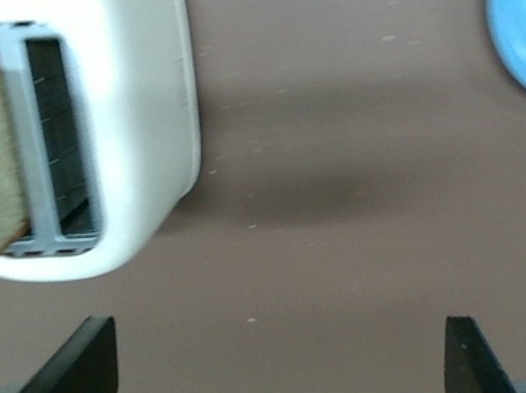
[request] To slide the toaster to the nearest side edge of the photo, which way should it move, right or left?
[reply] left
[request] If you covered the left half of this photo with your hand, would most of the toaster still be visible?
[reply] no
